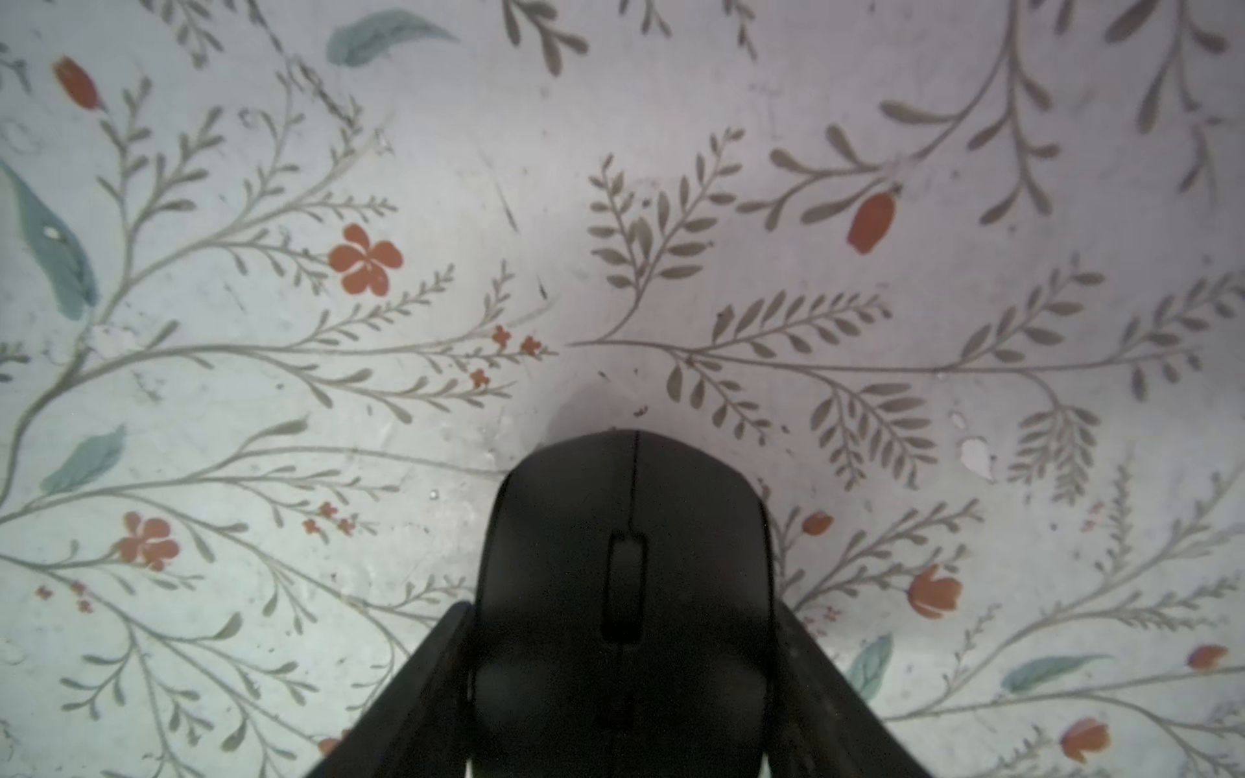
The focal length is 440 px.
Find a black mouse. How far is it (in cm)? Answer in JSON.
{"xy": [620, 682], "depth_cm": 7.1}
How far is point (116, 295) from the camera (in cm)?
9.6
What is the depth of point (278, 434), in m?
0.101
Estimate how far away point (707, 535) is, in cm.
8.2
